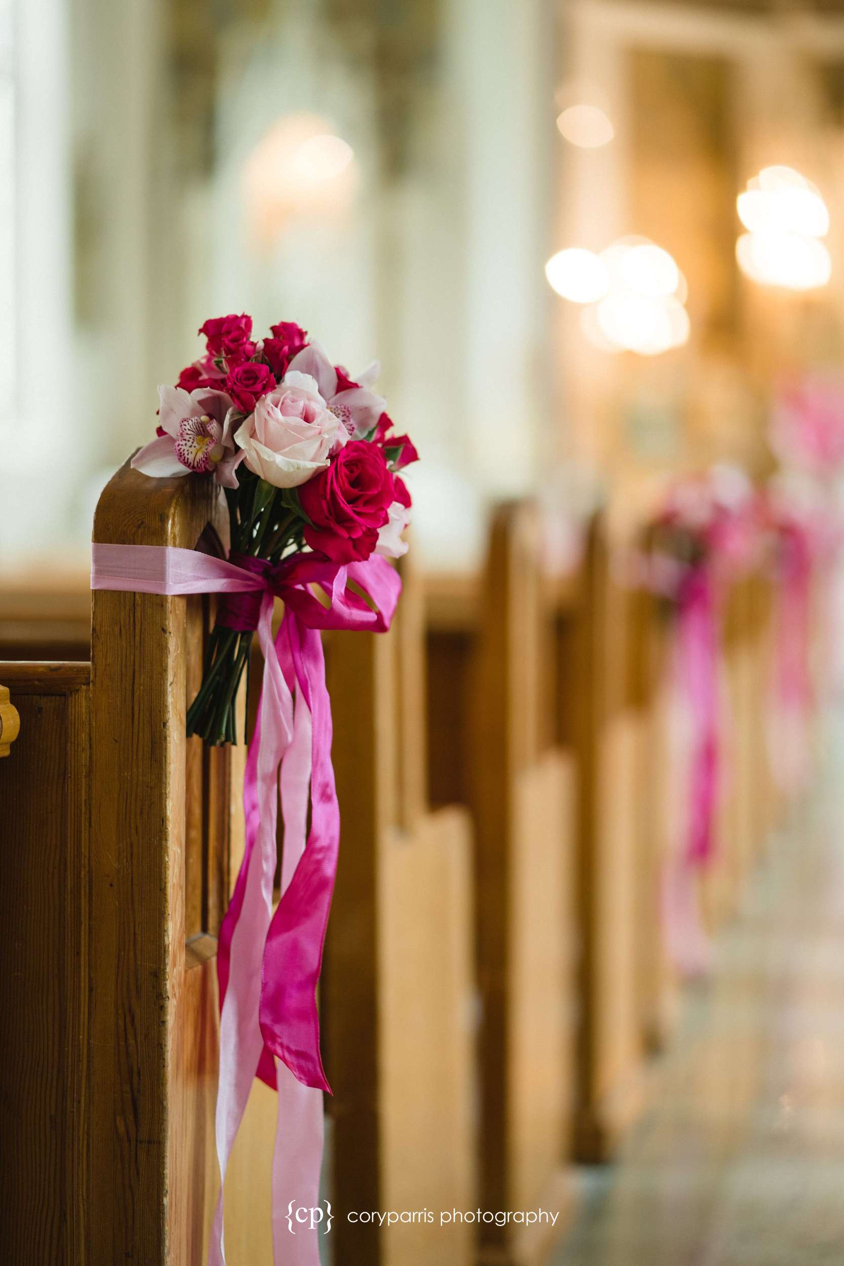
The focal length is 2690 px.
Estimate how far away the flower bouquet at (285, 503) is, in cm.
234.4
